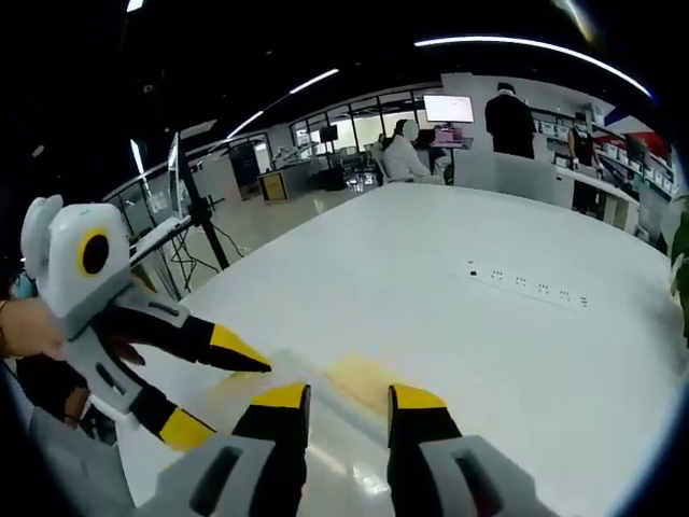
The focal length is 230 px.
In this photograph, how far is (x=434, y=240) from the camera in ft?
1.404

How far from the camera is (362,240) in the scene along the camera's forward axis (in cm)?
48.3

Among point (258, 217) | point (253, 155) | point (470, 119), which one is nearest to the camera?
point (470, 119)

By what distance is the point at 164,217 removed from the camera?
3.996 meters

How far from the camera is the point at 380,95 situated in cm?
398.8

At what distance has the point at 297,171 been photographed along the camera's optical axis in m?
4.172

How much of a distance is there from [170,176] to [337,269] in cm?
68.1

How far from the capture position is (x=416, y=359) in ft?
0.719

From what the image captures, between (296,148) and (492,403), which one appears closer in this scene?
(492,403)

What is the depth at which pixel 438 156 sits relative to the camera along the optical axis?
3153mm

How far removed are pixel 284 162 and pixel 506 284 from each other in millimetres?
5168

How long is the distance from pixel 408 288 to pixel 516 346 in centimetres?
17.4

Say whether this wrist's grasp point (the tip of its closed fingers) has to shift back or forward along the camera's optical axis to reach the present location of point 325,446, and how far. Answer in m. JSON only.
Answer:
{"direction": "forward", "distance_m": 0.029}

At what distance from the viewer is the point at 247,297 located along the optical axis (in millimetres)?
379

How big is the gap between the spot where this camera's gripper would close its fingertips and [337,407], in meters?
0.095

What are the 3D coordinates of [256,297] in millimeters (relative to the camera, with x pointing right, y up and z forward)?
(-154, -38, 372)

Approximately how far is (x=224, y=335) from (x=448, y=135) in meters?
2.905

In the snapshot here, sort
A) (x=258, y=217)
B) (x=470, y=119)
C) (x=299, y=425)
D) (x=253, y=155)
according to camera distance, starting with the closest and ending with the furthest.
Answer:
(x=299, y=425) < (x=470, y=119) < (x=258, y=217) < (x=253, y=155)

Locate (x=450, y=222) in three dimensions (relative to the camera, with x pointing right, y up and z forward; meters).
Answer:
(0.255, 0.129, 0.496)

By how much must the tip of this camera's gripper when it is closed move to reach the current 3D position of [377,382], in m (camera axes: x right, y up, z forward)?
(0.020, -0.050, 0.077)

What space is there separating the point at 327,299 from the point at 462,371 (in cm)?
21.0

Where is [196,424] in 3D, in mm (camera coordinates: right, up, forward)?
(-76, -76, 78)

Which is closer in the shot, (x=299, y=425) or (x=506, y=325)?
(x=299, y=425)

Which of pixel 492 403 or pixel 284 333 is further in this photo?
pixel 284 333

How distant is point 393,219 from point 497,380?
0.466 m

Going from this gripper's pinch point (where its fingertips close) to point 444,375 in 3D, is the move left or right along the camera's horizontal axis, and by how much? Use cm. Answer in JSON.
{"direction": "right", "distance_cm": 8.7}

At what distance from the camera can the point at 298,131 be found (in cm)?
508.5
